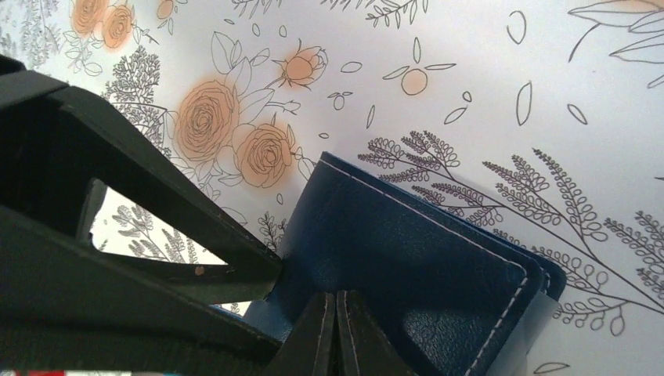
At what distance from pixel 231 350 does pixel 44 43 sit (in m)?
0.29

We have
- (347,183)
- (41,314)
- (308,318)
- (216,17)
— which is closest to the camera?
(41,314)

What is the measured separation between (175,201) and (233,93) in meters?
0.07

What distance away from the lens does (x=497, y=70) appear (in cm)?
10.3

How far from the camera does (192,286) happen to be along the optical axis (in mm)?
107

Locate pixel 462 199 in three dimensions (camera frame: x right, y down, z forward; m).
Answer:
(0.040, 0.003, 0.103)

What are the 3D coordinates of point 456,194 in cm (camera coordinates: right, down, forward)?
(3.8, 0.1, 10.4)

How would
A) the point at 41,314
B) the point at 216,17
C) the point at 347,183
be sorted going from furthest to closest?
the point at 216,17, the point at 347,183, the point at 41,314

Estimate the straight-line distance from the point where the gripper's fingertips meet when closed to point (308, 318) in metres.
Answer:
0.02

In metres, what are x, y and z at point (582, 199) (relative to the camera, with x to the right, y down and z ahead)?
(0.067, 0.002, 0.090)

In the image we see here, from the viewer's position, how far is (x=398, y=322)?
0.293 feet

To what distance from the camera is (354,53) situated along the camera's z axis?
126 millimetres

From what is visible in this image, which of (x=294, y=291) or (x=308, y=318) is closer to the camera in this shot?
(x=308, y=318)

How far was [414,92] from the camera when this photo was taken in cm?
11.4

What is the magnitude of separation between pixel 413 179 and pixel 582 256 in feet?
0.16

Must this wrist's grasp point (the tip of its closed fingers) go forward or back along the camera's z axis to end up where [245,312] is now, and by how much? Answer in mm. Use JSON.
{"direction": "forward", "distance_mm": 27}

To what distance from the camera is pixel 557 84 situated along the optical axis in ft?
0.31

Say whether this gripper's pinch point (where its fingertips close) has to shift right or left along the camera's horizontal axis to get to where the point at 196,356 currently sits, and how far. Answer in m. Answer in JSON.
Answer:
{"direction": "left", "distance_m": 0.028}

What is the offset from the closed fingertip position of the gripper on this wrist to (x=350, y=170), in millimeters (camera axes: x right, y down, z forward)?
(3, -40, 11)

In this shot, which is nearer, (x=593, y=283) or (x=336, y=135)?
(x=593, y=283)

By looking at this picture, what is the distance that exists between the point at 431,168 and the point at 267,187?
6.5 cm

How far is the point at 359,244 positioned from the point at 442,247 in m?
0.02

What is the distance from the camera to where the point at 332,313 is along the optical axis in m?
0.08

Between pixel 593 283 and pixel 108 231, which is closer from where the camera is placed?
pixel 593 283

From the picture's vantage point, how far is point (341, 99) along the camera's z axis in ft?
0.41

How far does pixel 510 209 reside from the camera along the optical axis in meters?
0.10

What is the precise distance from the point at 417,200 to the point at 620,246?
5.2cm
